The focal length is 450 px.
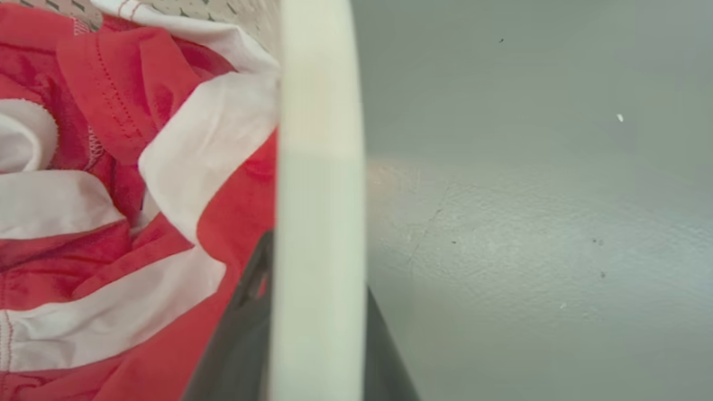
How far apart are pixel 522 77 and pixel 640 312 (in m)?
0.10

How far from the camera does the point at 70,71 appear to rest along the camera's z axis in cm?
17.5

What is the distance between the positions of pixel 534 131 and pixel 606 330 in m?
0.08

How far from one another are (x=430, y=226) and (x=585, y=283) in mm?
63

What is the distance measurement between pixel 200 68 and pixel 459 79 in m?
0.11

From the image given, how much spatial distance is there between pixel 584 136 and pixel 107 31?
203 mm

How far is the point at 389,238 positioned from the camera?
18.6 cm

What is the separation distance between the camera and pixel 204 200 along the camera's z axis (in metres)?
0.16

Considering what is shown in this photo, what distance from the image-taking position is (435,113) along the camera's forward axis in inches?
7.36

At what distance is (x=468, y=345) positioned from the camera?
18.1cm

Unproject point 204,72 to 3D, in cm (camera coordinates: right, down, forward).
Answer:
(-6.4, -5.4, 18.4)

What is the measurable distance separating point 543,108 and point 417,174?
0.06 metres

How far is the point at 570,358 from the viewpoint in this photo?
0.18 m

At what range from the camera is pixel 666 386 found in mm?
172

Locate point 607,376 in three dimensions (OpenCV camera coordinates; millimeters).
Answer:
(98, 69, 174)

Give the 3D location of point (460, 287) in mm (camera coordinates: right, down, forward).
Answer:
(42, 36, 182)

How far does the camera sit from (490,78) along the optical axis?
0.19m

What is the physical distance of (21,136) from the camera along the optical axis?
14.9 cm
